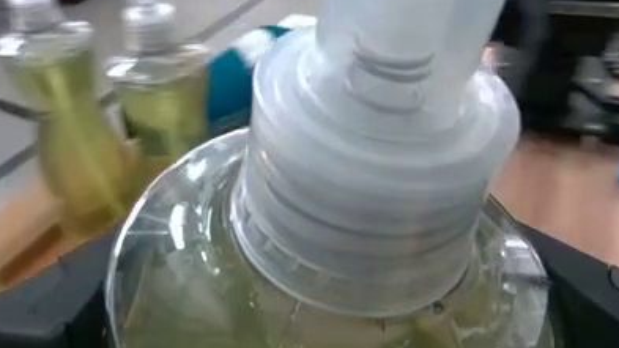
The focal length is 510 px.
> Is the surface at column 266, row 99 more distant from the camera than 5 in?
no
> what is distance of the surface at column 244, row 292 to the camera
approximately 2.9 in
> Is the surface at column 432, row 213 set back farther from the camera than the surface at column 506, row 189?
no
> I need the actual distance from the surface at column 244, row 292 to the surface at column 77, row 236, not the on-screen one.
approximately 15.9 in
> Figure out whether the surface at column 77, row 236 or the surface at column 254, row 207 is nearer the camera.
the surface at column 254, row 207
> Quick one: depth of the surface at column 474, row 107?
approximately 2.7 in
